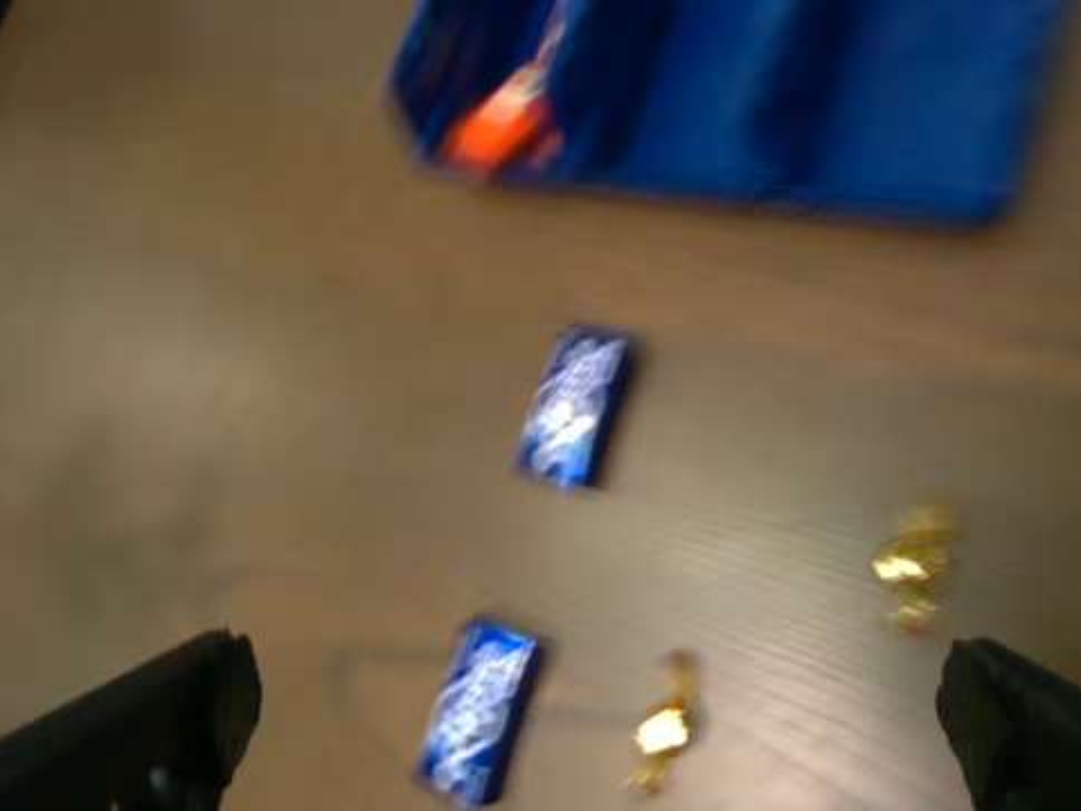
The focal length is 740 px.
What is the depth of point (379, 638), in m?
0.392
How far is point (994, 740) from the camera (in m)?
0.087
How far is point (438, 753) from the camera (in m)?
0.338
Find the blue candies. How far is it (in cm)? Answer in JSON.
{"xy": [474, 708], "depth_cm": 33.6}
